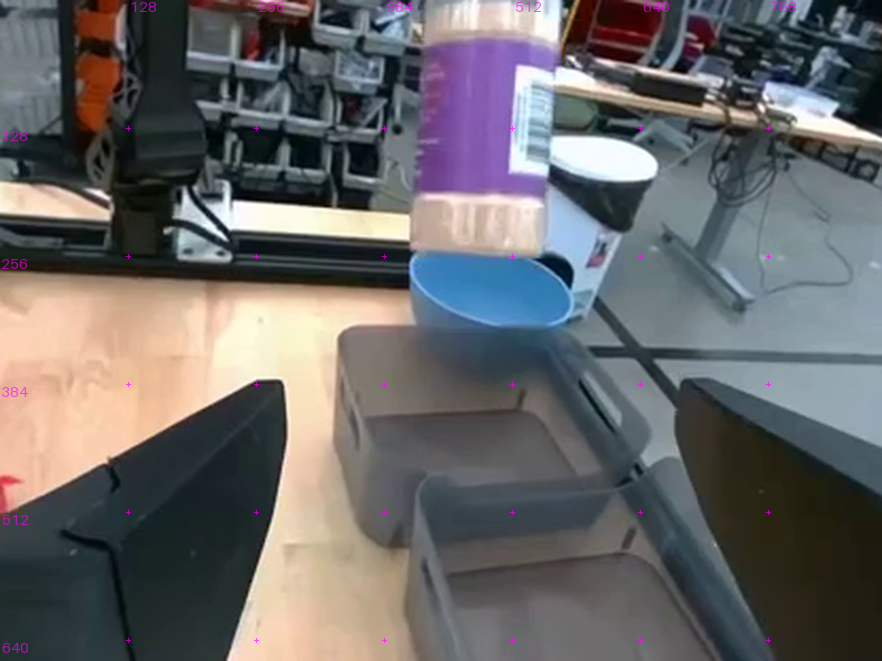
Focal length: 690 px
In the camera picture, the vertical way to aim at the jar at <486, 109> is up.
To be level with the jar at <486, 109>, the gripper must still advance 13 centimetres.
